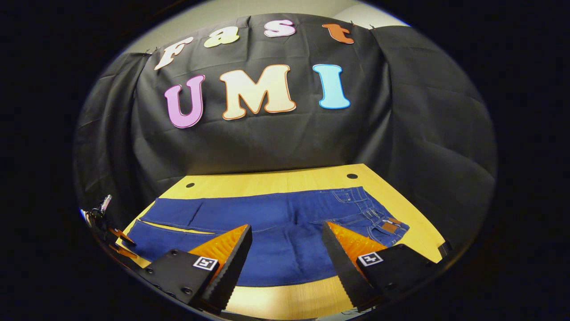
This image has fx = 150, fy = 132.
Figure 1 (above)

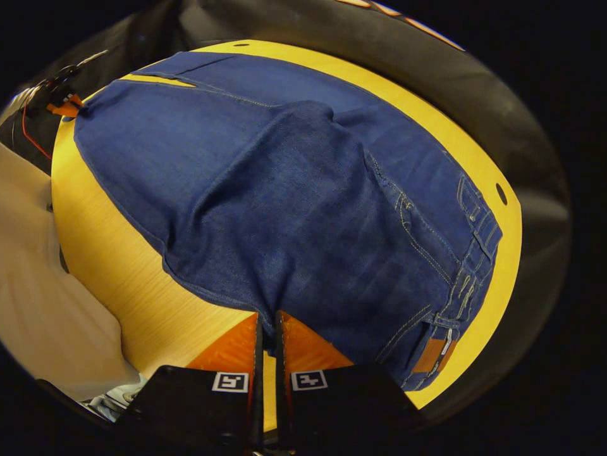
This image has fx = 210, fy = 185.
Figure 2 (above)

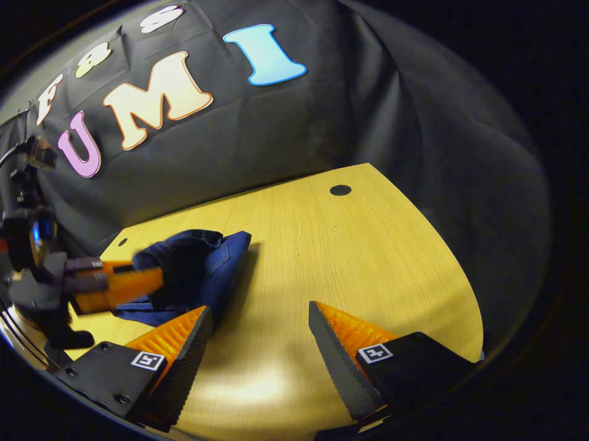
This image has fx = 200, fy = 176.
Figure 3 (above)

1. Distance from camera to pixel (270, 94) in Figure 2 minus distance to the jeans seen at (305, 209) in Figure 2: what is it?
Approx. 3.7 centimeters
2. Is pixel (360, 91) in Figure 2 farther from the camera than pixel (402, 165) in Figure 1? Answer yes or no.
No
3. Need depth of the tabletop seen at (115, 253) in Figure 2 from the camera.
Approx. 12.7 centimeters
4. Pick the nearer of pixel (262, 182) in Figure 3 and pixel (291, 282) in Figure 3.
Pixel (291, 282) in Figure 3
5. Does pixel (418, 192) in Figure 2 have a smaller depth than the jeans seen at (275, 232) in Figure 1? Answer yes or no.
Yes
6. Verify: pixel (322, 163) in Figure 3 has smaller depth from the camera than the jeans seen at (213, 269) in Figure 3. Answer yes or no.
No
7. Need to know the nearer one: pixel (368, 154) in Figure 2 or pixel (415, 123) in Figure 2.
Pixel (368, 154) in Figure 2
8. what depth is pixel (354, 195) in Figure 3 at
Approx. 46.9 centimeters
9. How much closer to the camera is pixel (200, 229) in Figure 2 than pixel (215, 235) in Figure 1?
15.8 centimeters
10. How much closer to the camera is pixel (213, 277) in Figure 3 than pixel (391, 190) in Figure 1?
15.9 centimeters
